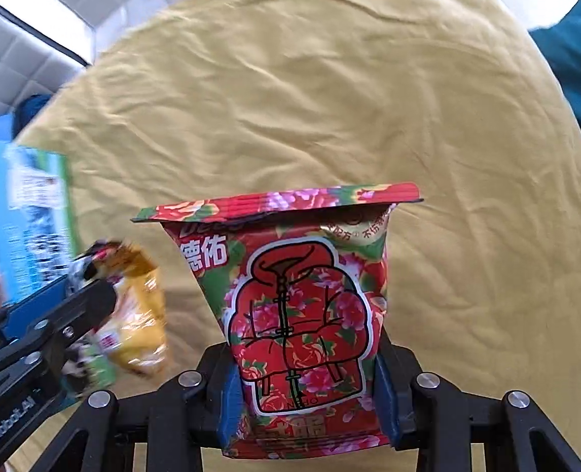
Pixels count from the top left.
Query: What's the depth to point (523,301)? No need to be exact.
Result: It's about 6 inches away.
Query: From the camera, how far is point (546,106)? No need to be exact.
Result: Maybe 6 inches.
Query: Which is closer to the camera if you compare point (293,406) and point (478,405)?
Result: That's point (478,405).
